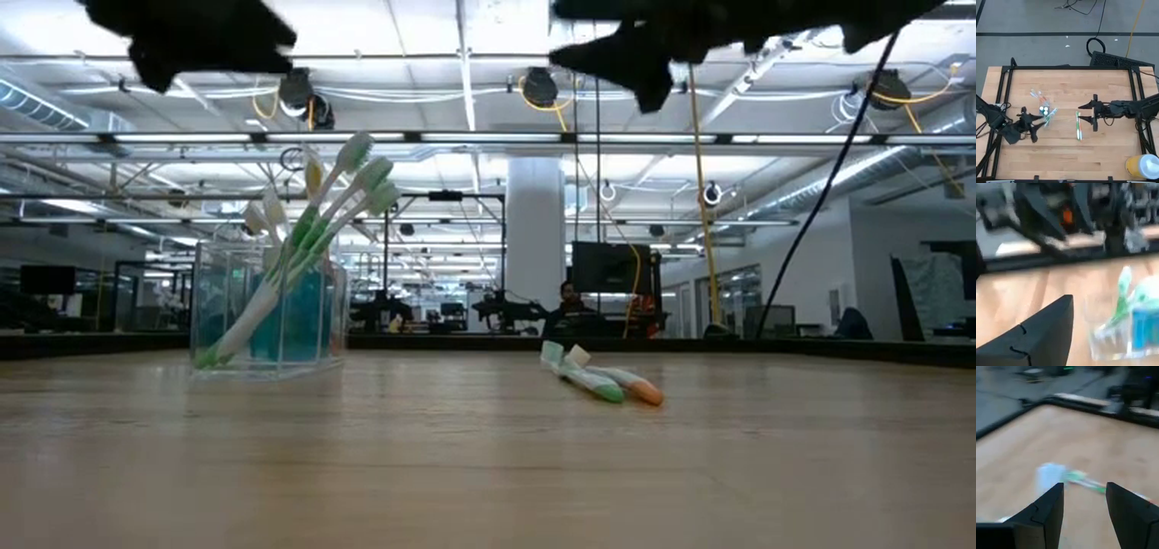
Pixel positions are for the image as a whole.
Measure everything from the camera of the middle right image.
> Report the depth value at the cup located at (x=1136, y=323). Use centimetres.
33 cm
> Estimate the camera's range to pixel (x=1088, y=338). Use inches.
16 in
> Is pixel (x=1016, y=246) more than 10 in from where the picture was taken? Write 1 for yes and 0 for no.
1
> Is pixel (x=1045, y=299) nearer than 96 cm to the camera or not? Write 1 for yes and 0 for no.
1
